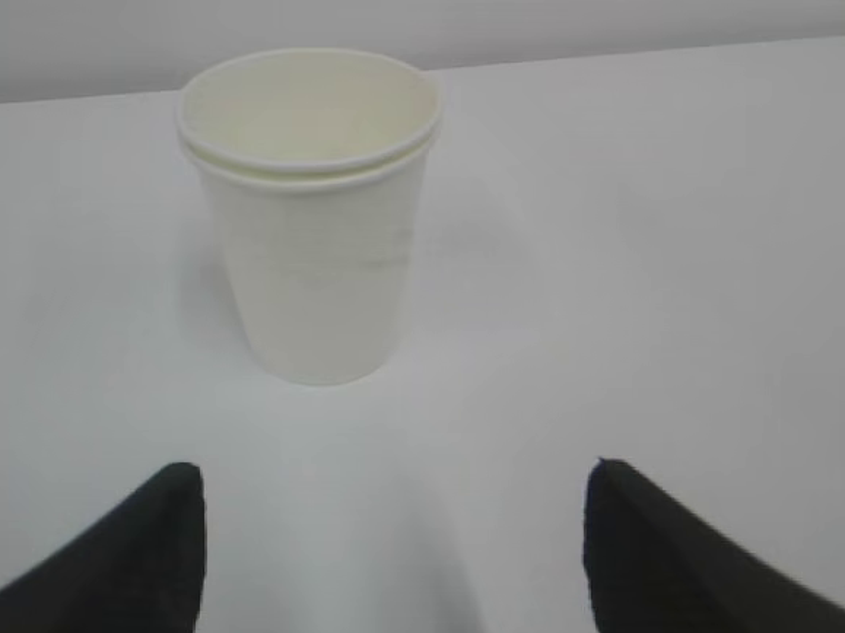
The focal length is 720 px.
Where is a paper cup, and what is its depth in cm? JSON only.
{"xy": [308, 219], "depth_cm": 18.9}
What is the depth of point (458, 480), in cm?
20.8
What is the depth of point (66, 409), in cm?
22.8
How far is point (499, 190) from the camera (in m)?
0.328
